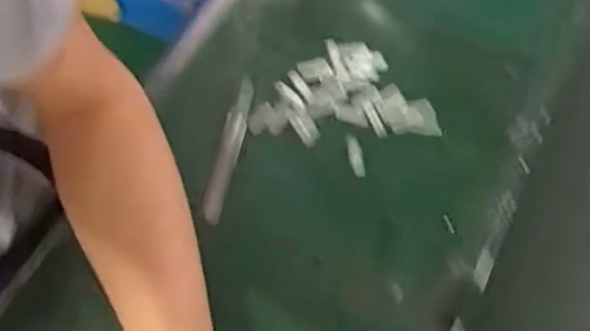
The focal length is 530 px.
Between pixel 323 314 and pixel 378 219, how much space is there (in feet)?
0.26

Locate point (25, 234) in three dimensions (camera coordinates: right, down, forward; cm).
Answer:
(-25.5, 6.5, 50.2)

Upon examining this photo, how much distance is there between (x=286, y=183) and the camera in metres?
0.41

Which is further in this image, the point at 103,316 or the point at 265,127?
the point at 265,127

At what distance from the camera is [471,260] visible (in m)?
0.37

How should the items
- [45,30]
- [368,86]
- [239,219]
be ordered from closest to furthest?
1. [45,30]
2. [239,219]
3. [368,86]

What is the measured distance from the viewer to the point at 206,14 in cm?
48.7

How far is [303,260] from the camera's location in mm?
389

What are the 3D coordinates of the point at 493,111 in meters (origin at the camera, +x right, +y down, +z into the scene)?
(0.164, -0.044, 0.436)

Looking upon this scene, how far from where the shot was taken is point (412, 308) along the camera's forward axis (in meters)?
0.37

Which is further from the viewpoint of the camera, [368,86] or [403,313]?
[368,86]

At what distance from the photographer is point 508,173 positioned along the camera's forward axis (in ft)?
1.34

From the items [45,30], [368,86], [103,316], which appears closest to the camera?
[45,30]

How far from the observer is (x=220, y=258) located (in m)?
0.39

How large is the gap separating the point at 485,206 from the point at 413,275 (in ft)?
0.24

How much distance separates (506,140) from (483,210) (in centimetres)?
7.0

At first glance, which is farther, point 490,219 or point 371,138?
point 371,138

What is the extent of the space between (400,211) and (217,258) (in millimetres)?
140

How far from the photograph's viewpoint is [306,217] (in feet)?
1.32

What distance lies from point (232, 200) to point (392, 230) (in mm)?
123

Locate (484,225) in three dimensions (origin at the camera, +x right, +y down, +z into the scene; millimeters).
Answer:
(137, 43, 382)

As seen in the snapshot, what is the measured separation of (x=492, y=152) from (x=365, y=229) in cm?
11.9

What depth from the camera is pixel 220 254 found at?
0.39m
